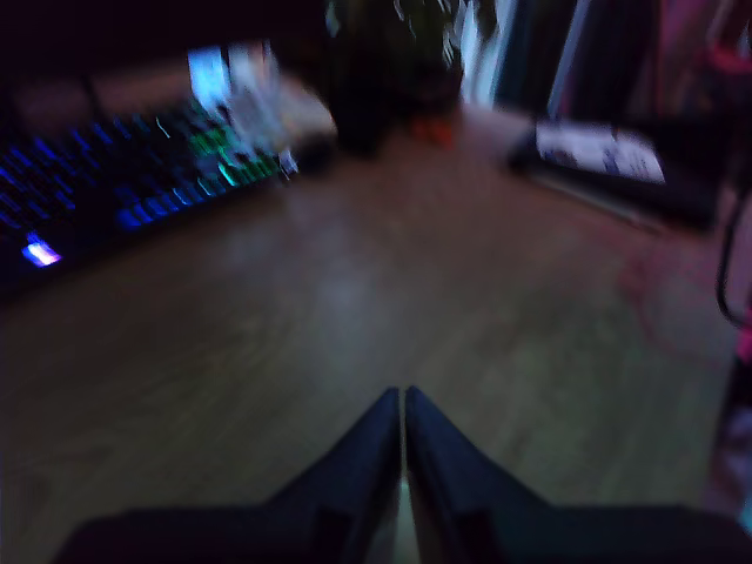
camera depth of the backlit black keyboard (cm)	39.7
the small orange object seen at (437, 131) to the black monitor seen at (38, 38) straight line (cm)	41.6
